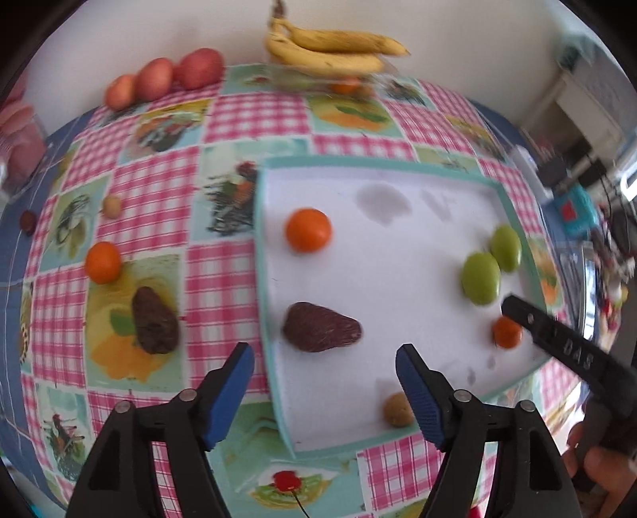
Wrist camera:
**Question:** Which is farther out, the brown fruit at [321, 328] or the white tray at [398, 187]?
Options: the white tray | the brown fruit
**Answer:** the white tray

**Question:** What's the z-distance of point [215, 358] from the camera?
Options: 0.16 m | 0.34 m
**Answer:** 0.16 m

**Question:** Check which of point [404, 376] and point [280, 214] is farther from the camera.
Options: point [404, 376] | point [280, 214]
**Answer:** point [280, 214]

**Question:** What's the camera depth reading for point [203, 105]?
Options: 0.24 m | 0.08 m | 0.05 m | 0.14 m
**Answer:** 0.24 m

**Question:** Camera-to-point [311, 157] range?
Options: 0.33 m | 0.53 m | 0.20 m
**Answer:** 0.20 m

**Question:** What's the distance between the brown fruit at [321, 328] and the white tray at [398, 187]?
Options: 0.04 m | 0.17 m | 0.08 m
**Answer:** 0.17 m

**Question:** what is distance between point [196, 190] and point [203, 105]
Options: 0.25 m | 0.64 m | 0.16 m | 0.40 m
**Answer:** 0.16 m

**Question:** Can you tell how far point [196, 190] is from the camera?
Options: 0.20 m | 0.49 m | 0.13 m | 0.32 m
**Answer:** 0.20 m

